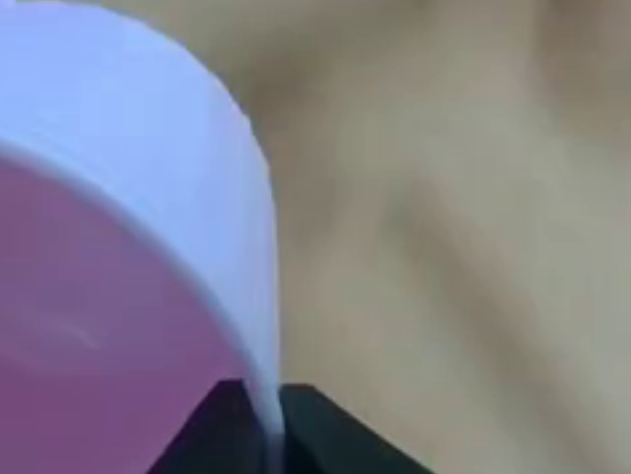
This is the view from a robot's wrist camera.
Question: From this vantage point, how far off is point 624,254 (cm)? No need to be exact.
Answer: 28 cm

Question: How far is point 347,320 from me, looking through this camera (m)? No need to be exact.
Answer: 0.28 m

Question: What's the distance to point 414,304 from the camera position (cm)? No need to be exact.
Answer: 28 cm

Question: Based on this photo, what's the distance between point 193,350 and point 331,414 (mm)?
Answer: 54 mm

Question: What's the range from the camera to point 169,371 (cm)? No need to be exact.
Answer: 15 cm

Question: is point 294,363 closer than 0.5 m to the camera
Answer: yes

